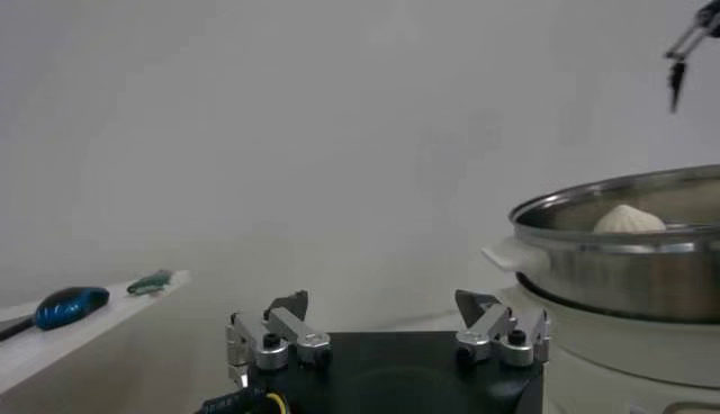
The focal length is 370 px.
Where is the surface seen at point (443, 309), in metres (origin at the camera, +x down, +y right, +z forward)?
(0.194, 0.157, 0.721)

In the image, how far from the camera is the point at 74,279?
0.672m

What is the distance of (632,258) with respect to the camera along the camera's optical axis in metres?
0.284

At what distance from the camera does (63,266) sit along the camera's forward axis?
0.667m

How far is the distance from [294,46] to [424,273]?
1.544 feet

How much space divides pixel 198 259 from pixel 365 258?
0.308 m

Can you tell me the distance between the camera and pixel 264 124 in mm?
646

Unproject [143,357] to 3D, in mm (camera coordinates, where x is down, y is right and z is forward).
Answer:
(285, -429, 713)

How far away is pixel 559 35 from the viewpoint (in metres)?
0.641

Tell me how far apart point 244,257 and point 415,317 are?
1.137 feet

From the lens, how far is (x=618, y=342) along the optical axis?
0.311 m

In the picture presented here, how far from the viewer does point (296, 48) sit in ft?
2.065

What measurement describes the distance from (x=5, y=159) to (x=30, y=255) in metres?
0.174

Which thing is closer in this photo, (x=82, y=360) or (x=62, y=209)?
(x=62, y=209)

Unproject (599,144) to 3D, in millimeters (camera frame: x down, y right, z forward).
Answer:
(-120, 429, 668)

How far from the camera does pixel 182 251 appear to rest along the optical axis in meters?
0.675

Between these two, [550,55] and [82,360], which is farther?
[82,360]

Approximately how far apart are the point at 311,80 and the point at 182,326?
52.0 cm

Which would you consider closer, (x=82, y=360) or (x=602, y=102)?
(x=602, y=102)

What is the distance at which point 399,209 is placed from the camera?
68.4cm

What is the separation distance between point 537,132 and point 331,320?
51.9 centimetres
